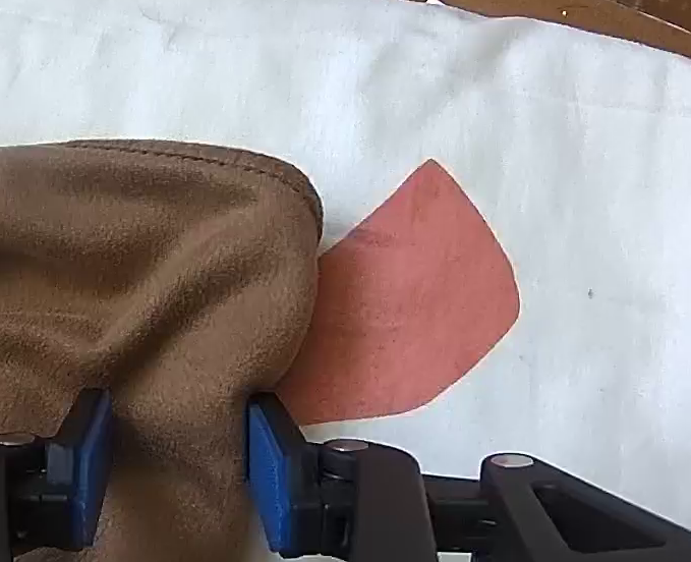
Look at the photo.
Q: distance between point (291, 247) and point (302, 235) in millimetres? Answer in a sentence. I'd say 4mm.
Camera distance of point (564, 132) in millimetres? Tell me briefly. Roughly 196mm.
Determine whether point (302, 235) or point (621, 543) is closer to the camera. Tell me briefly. Looks like point (621, 543).
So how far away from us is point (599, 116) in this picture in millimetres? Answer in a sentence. Its depth is about 196mm.
